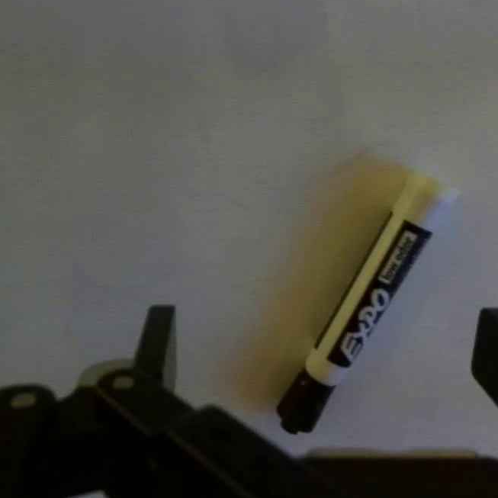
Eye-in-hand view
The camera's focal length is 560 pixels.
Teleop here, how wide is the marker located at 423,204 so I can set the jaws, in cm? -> 1.7
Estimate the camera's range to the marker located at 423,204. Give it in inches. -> 8.4
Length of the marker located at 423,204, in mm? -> 123
